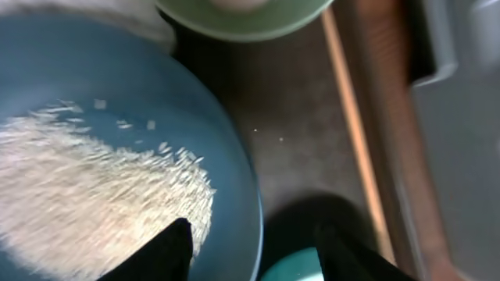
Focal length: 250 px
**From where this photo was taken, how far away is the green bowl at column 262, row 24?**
128 millimeters

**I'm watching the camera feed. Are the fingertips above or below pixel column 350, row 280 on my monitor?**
Above

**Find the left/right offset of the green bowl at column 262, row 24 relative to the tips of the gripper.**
Right by 6 millimeters

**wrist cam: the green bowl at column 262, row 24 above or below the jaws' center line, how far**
Up by 69 millimeters

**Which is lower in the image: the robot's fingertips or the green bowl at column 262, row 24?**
The robot's fingertips

